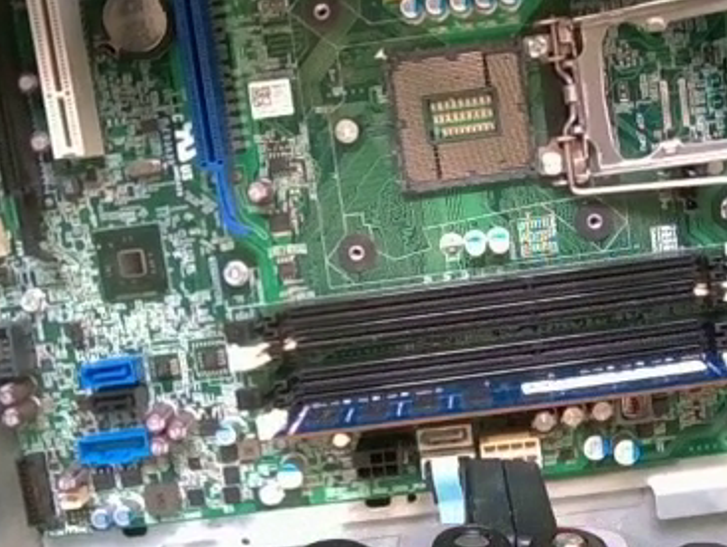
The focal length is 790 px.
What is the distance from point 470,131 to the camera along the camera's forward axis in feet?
0.783

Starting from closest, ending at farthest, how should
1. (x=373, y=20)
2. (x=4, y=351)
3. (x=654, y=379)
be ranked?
(x=654, y=379)
(x=373, y=20)
(x=4, y=351)

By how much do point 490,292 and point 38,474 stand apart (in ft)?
0.521

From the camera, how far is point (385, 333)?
0.246 meters

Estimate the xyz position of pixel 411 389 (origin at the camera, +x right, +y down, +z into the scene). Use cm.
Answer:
(1.5, 3.6, 24.4)

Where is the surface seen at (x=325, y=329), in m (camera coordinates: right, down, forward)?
(-0.011, 0.017, 0.248)

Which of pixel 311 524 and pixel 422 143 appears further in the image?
pixel 311 524

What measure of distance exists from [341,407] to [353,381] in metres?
0.012

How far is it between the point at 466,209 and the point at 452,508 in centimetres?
9.2

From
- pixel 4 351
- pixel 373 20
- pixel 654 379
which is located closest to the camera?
pixel 654 379

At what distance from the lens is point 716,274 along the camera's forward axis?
22.3 centimetres

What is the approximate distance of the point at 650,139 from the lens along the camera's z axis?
0.233 m

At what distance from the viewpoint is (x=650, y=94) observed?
23.1 cm

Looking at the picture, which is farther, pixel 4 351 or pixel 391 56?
pixel 4 351

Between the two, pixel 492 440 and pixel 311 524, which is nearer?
pixel 492 440

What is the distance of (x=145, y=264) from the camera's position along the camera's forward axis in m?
0.258

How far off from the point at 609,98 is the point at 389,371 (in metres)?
0.109

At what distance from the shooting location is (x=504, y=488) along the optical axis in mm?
146

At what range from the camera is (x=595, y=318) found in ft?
0.788

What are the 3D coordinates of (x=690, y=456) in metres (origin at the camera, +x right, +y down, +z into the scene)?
(0.106, 0.059, 0.246)

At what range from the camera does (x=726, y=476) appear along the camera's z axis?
0.827ft

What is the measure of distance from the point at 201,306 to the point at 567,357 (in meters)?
0.117

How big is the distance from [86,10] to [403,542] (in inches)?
7.95
